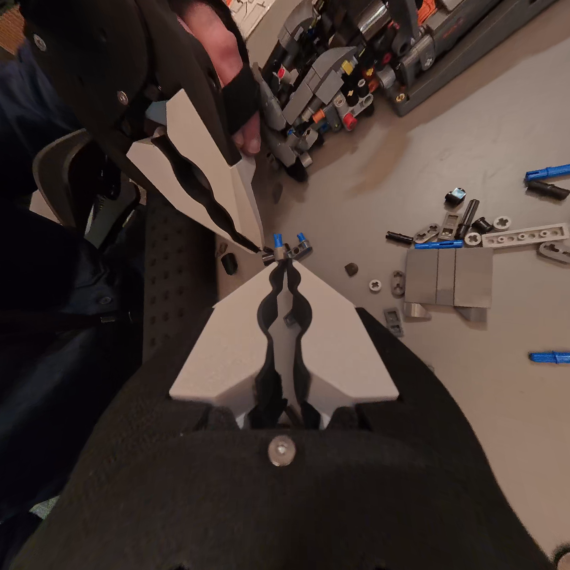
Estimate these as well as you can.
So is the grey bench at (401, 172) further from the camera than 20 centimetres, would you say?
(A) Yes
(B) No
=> (B)
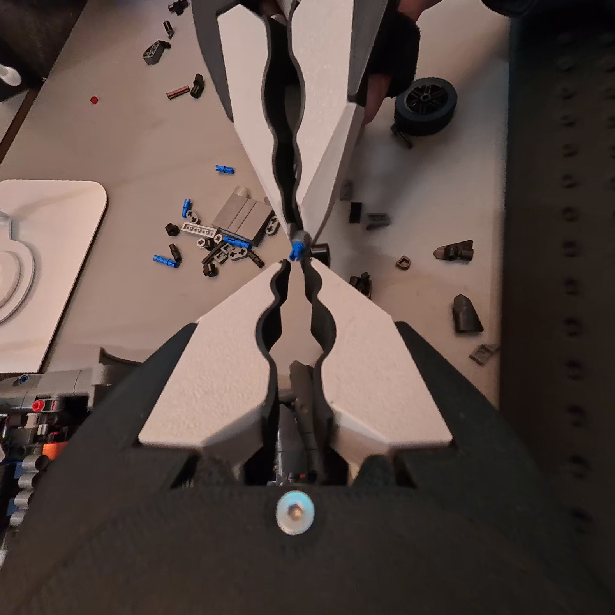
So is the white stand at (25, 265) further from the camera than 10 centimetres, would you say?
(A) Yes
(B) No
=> (A)
